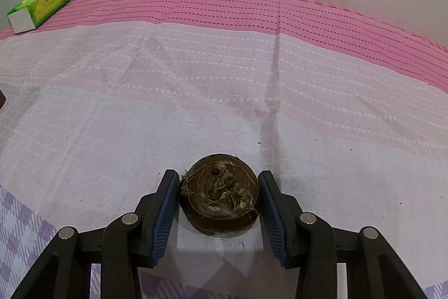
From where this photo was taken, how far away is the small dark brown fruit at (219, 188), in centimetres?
10.1 centimetres
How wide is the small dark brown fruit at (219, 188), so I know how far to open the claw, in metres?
0.039 metres
